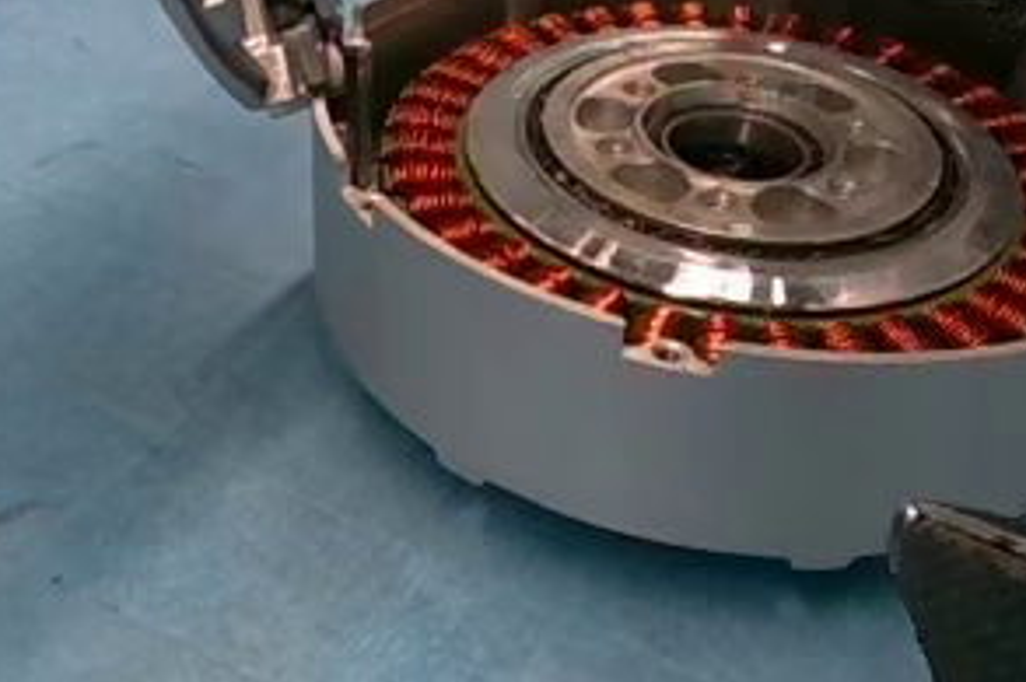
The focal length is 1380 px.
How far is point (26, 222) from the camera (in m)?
0.19
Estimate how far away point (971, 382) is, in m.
0.12
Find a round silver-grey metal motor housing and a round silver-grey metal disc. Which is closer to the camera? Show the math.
Round silver-grey metal motor housing: at (754, 449), depth ≈ 12.2 cm
Round silver-grey metal disc: at (810, 180), depth ≈ 14.7 cm
Depths: 12.2 < 14.7
Answer: round silver-grey metal motor housing
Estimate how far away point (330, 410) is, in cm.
15.8
